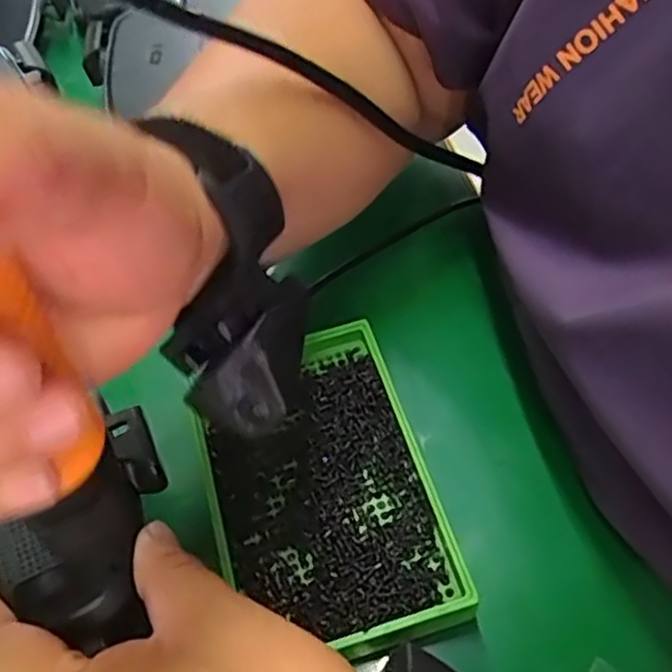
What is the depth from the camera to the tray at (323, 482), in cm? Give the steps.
Opposite edges: (310, 334), (429, 635)
Real span across the line of sight: about 13.9 cm
Apparent span = sqrt((429 - 310)^2 + (635 - 334)^2) = 324 px
Focal length: about 700 px
Depth = focal length * real span / apparent span = 700 * 13.9 / 324 = 30.0 cm
